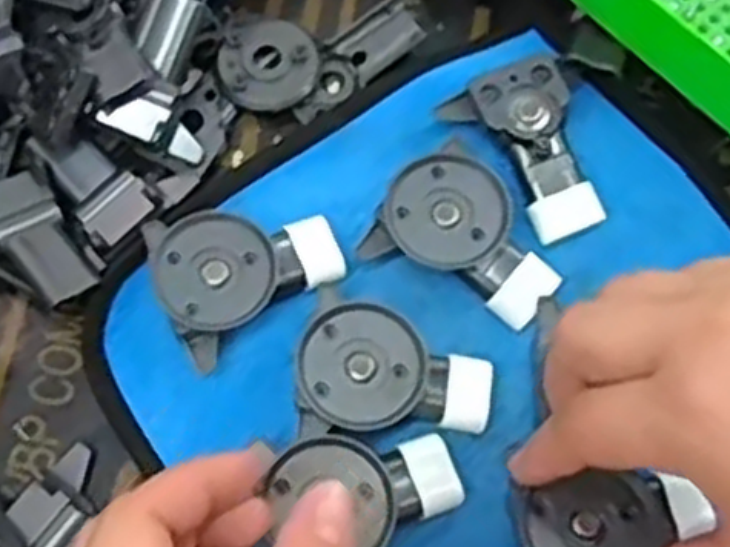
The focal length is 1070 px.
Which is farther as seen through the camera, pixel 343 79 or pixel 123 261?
pixel 343 79

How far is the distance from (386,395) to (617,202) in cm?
12.1

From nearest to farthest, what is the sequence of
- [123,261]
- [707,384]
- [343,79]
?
1. [707,384]
2. [123,261]
3. [343,79]

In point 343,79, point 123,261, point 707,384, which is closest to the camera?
point 707,384

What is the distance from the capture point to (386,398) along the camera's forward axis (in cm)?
35.3

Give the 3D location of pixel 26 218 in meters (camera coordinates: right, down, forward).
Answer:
(-0.123, -0.020, 0.381)

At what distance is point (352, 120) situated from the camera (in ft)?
1.342

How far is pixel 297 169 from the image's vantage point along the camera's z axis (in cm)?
40.4

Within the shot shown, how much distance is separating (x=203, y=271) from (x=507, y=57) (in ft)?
0.483

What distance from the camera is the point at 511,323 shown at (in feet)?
1.245

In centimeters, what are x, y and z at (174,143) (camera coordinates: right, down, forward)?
(-7.2, -4.9, 39.9)

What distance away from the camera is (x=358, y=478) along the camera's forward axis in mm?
343

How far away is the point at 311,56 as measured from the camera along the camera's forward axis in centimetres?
41.6

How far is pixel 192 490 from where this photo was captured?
269 millimetres

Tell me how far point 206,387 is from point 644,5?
0.667 feet

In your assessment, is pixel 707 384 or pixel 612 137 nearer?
pixel 707 384

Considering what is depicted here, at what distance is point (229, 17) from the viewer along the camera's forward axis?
42.2 cm

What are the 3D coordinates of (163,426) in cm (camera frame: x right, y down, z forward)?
(-7.0, 5.3, 37.0)

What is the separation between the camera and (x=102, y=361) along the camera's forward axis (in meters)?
0.377

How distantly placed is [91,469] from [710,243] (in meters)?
0.235

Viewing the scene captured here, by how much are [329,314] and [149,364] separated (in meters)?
0.070

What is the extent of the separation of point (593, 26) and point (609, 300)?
0.464ft
